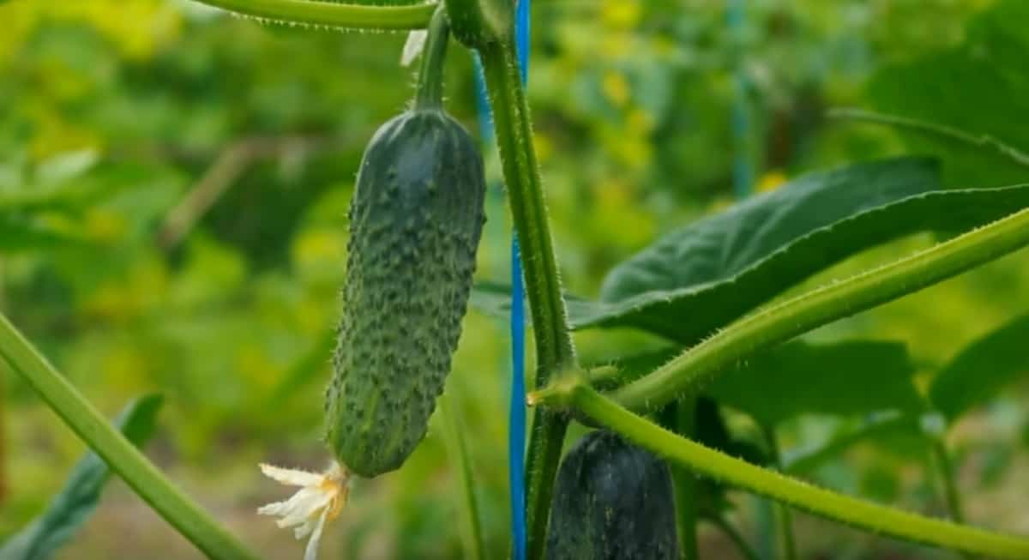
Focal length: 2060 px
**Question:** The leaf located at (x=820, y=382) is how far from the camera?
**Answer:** 72.6cm

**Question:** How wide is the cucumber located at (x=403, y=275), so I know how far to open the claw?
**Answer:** 3.1cm

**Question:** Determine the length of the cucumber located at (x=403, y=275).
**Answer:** 12.0cm

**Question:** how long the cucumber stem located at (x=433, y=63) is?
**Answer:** 2.7cm

